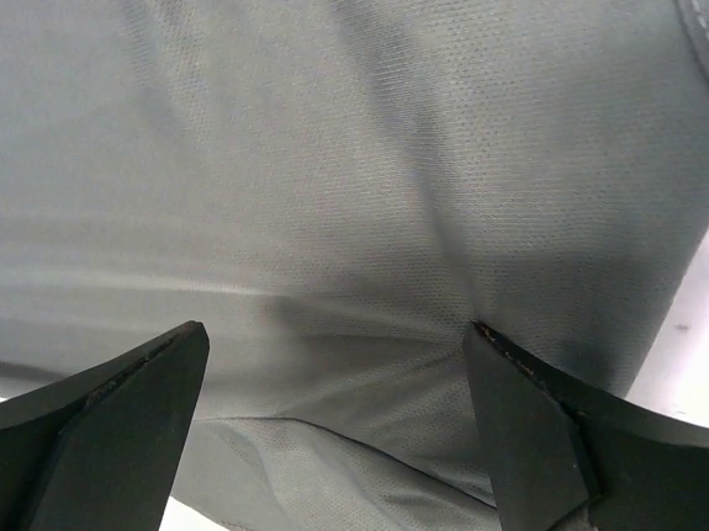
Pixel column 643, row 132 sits 110 millimeters from the camera.
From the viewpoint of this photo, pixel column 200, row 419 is 218 millimeters away.
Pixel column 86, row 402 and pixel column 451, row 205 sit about 98 millimeters from each other.
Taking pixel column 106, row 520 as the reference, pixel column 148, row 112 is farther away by 73 millimeters.
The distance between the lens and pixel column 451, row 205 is 133 millimeters.
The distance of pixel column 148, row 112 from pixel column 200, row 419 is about 134 millimeters.
